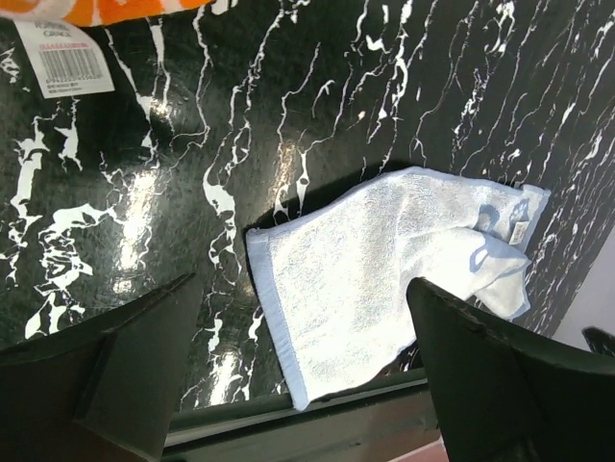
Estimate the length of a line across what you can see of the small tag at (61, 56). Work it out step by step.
Actual size ≈ 2.9 cm
Edge pixels: (33, 68), (96, 43)
Size in the image = √((96 − 33)² + (68 − 43)²) = 68 px
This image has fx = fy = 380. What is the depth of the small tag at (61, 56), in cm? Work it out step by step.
Depth = focal length × actual size ÷ size in the image = 380 × 2.9 ÷ 68 = 16.2 cm
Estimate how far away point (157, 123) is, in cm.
20.3
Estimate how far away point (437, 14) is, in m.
0.280
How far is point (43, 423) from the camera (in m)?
0.061
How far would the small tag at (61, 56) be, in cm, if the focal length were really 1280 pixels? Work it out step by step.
Depth = focal length × actual size ÷ size in the image = 1280 × 2.9 ÷ 68 = 54.6 cm
